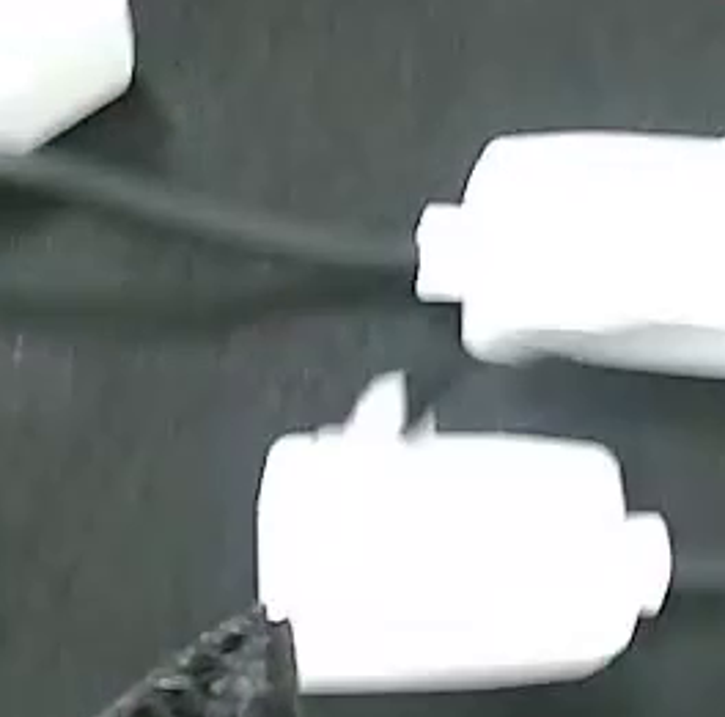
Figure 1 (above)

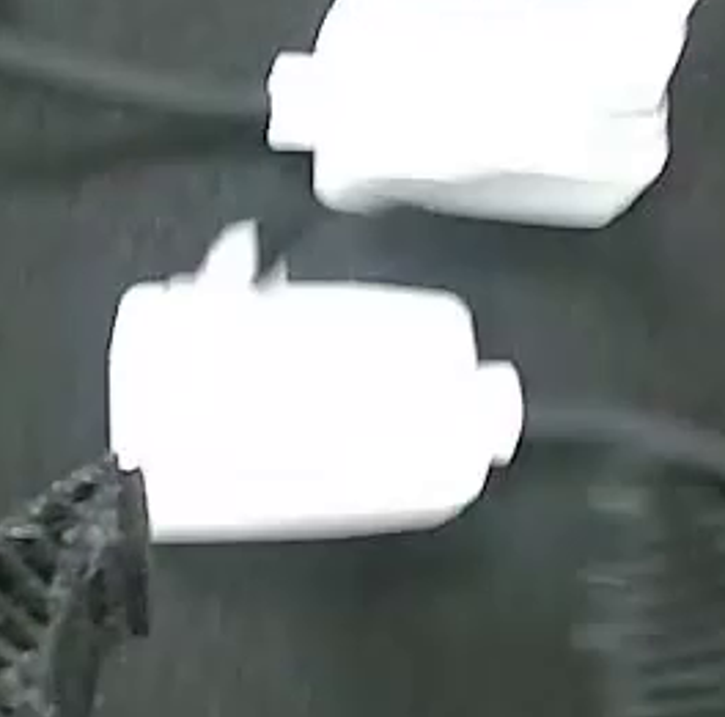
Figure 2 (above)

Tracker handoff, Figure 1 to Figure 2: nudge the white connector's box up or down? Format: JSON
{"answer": "up"}
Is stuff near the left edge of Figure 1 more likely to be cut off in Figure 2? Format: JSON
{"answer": "yes"}
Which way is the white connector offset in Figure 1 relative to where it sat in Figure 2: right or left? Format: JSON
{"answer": "right"}
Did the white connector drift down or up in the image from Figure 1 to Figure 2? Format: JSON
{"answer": "up"}
